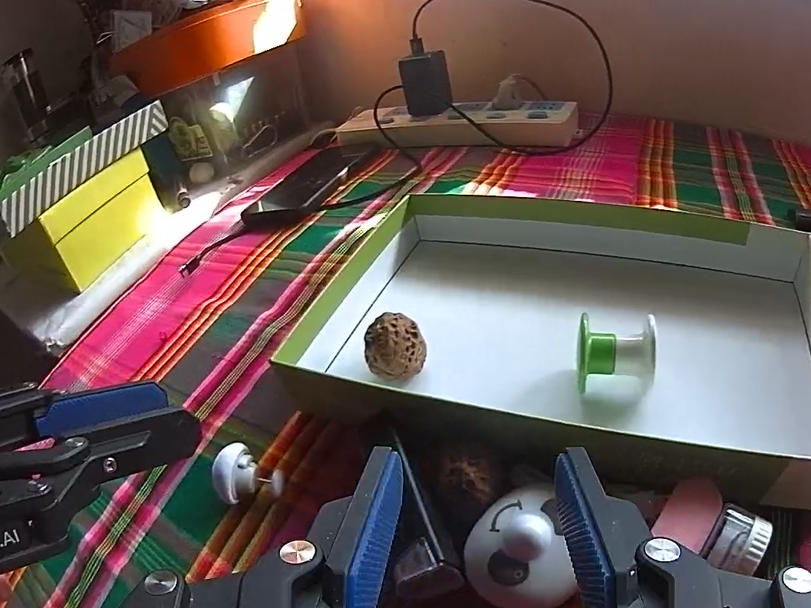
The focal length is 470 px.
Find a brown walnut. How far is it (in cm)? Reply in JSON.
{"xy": [395, 344], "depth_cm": 19.7}
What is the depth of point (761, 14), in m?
0.32
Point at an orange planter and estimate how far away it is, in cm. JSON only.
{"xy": [209, 32], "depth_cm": 37.5}
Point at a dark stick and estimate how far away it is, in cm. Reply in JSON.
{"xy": [420, 538], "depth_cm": 13.4}
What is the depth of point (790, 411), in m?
0.17
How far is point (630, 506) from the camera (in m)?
0.09
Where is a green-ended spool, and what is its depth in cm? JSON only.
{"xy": [612, 354], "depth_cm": 18.3}
